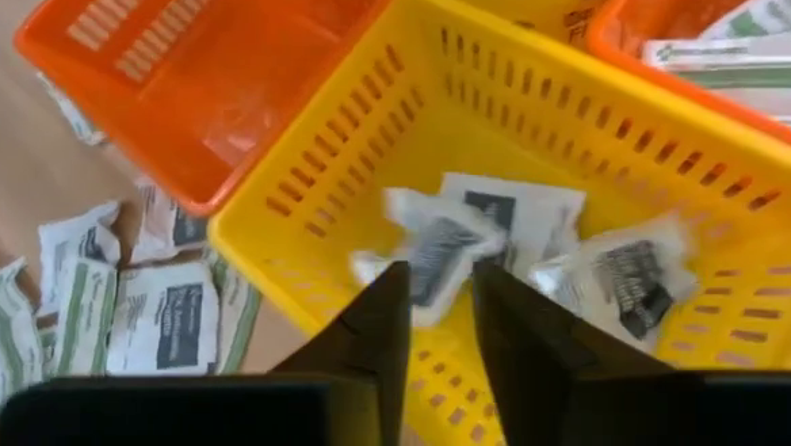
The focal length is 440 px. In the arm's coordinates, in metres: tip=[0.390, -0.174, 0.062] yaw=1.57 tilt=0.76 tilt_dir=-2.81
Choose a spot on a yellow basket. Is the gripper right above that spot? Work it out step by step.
Yellow basket: at (458, 94)
Where the gripper would land: (479, 305)
Gap right in the image ≈ -0.003 m
Gap up in the image ≈ 0.085 m
Image right, in the arm's axes = (cos(yaw), sin(yaw)) = (cos(1.57), sin(1.57)) = (0.001, 1.000)
Image up, in the arm's axes = (-sin(yaw), cos(yaw)) = (-1.000, 0.001)
Move = gap right * image right + gap up * image up = -0.003 * (0.001, 1.000) + 0.085 * (-1.000, 0.001) = (-0.085, -0.003) m
Goal = tip + move = (0.390, -0.174) + (-0.085, -0.003) = (0.305, -0.177) m
Distance to move = sqrt((-0.085)^2 + (-0.003)^2) = 0.085 m
Lined up (within 0.02 m)? 0.085 >= 0.02, so no
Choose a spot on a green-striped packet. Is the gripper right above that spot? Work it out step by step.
Green-striped packet: at (88, 275)
Where the gripper would land: (479, 305)
Gap right in the image ≈ -0.186 m
Gap up in the image ≈ 0.018 m
Image right, in the arm's axes = (cos(yaw), sin(yaw)) = (cos(1.57), sin(1.57)) = (0.001, 1.000)
Image up, in the arm's axes = (-sin(yaw), cos(yaw)) = (-1.000, 0.001)
Move = gap right * image right + gap up * image up = -0.186 * (0.001, 1.000) + 0.018 * (-1.000, 0.001) = (-0.018, -0.186) m
Goal = tip + move = (0.390, -0.174) + (-0.018, -0.186) = (0.372, -0.360) m
Distance to move = sqrt((-0.018)^2 + (-0.186)^2) = 0.187 m
Lined up (within 0.02 m)? 0.187 >= 0.02, so no
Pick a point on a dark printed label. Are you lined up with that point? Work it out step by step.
Dark printed label: at (182, 311)
Where the gripper would land: (479, 305)
Gap right in the image ≈ -0.132 m
Gap up in the image ≈ 0.001 m
Image right, in the arm's axes = (cos(yaw), sin(yaw)) = (cos(1.57), sin(1.57)) = (0.001, 1.000)
Image up, in the arm's axes = (-sin(yaw), cos(yaw)) = (-1.000, 0.001)
Move = gap right * image right + gap up * image up = -0.132 * (0.001, 1.000) + 0.001 * (-1.000, 0.001) = (-0.001, -0.132) m
Goal = tip + move = (0.390, -0.174) + (-0.001, -0.132) = (0.389, -0.306) m
Distance to move = sqrt((-0.001)^2 + (-0.132)^2) = 0.132 m
Lined up (within 0.02 m)? 0.132 >= 0.02, so no
